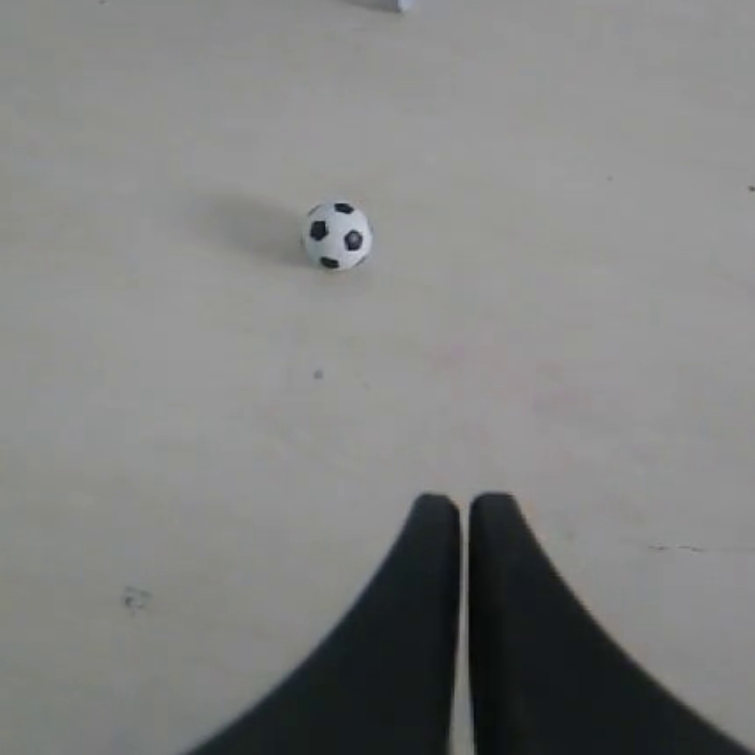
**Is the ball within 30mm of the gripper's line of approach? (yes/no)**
no

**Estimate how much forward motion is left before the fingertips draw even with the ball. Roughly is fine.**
320mm

